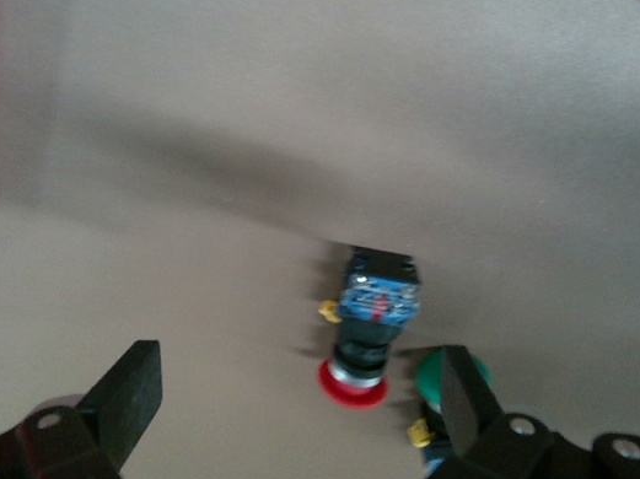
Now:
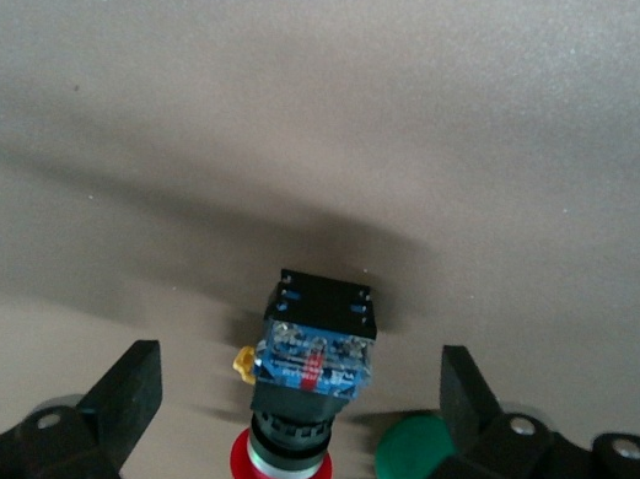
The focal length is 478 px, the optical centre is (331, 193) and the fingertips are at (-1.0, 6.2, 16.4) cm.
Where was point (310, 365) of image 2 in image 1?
[377, 305]
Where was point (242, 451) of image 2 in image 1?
[326, 371]
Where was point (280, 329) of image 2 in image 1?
[358, 281]
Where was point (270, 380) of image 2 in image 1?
[352, 315]
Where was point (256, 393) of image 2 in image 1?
[340, 326]
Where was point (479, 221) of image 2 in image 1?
[483, 203]
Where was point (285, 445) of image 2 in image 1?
[359, 361]
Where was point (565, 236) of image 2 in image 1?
[543, 219]
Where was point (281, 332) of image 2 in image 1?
[359, 282]
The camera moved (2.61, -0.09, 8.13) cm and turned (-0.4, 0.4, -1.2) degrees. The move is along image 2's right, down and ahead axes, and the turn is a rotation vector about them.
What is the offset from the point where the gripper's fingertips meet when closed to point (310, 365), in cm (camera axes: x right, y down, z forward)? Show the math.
Same point in image 1: (377, 305)
Lens distortion: small
Corrected for the turn = (377, 305) rotated by (0.4, -0.4, 1.2) degrees = (371, 302)
Parallax in y = 302 - 365 = -63 px
Pixels from centre = 302 - 193 = 109 px
Depth = (focal length × move down - pixels from centre × move ahead) / parallax = (478 × (-0.09) - 109 × 8.13) / (-63) = (-43.02 - 886.17) / (-63) = -929.19 / (-63) = 14.7 cm
Right of the camera = (x - centre x) × depth / focal length = (310 - 331) × 14.7 / 478 = -0.6 cm
Down from the camera = (y - centre y) × depth / focal length = (365 - 193) × 14.7 / 478 = 5.3 cm
From the fingertips = (right, down, depth) - fingertips = (-0.6, 5.3, 14.7) - (-1.0, 6.2, 16.4) = (0.4, -0.9, -1.7) cm
Would closing now pinch that exact spot? maybe
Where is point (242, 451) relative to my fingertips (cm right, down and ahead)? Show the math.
Same point in image 1: (326, 371)
Lens distortion: small
Corrected for the turn = (326, 371) rotated by (0.4, -0.4, 1.2) degrees = (319, 367)
Parallax in y = 367 - 451 = -84 px
Pixels from centre = 367 - 193 = 174 px
Depth = (focal length × move down - pixels from centre × move ahead) / parallax = (478 × (-0.09) - 174 × 8.13) / (-84) = (-43.02 - 1414.62) / (-84) = -1457.64 / (-84) = 17.4 cm
Right of the camera = (x - centre x) × depth / focal length = (242 - 331) × 17.4 / 478 = -3.2 cm
Down from the camera = (y - centre y) × depth / focal length = (451 - 193) × 17.4 / 478 = 9.4 cm
From the fingertips = (right, down, depth) - fingertips = (-3.2, 9.4, 17.4) - (-1.0, 6.2, 16.4) = (-2.2, 3.2, 1.0) cm
Would closing now pinch that exact spot? no
